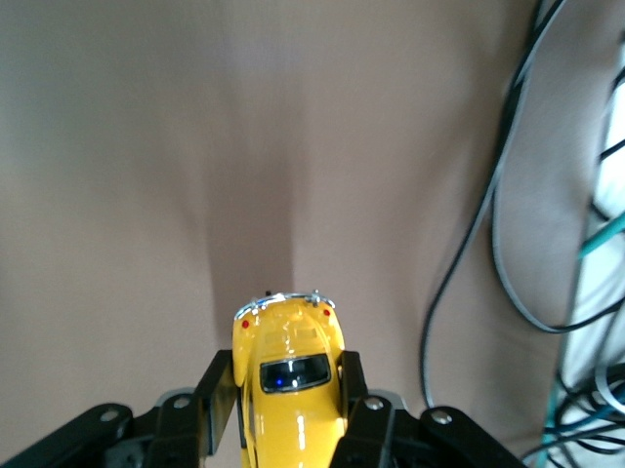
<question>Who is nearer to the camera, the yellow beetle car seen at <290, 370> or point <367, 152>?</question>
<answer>Measured from the camera, the closer of the yellow beetle car seen at <290, 370> and point <367, 152> is the yellow beetle car seen at <290, 370>.</answer>
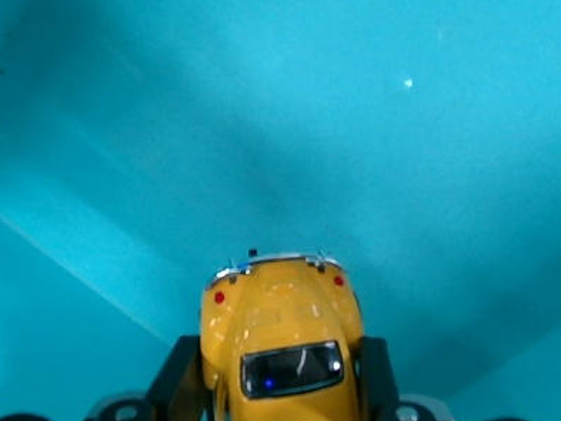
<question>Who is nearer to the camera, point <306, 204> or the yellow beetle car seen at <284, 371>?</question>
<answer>Measured from the camera, the closer of point <306, 204> and the yellow beetle car seen at <284, 371> is the yellow beetle car seen at <284, 371>.</answer>
